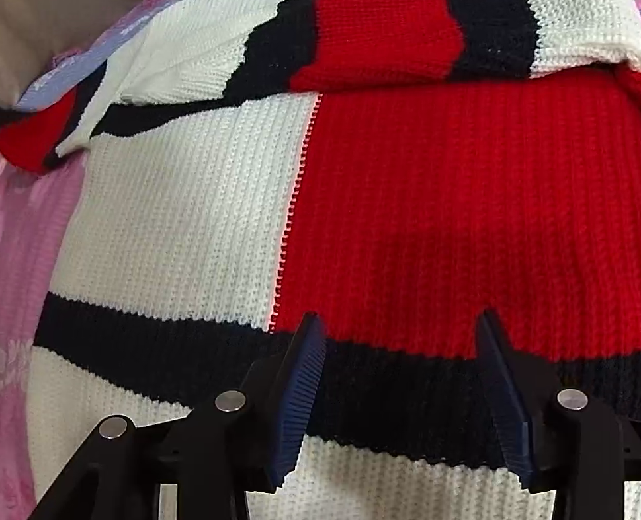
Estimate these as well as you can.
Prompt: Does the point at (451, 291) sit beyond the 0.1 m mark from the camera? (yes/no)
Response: yes

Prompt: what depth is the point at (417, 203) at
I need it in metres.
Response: 0.181

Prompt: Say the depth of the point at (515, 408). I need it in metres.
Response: 0.076

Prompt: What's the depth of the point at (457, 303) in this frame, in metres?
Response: 0.157

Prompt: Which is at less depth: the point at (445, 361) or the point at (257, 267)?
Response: point at (445, 361)

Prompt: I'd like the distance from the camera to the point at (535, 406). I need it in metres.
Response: 0.074

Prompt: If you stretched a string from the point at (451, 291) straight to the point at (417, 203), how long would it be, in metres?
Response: 0.045

